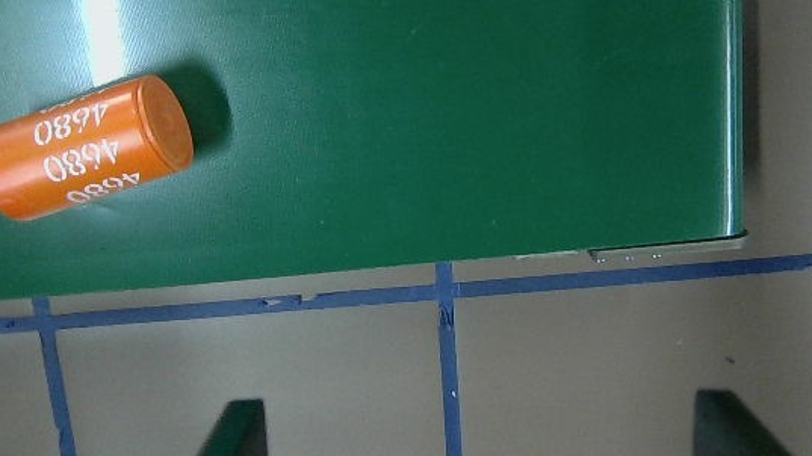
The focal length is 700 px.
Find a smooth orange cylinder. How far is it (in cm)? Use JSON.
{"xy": [82, 150], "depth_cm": 31.1}
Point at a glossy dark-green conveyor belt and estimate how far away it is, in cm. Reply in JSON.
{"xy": [505, 100], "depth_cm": 33.7}
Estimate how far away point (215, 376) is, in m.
0.437
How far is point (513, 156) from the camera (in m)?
0.342
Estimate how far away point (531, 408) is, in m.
0.445
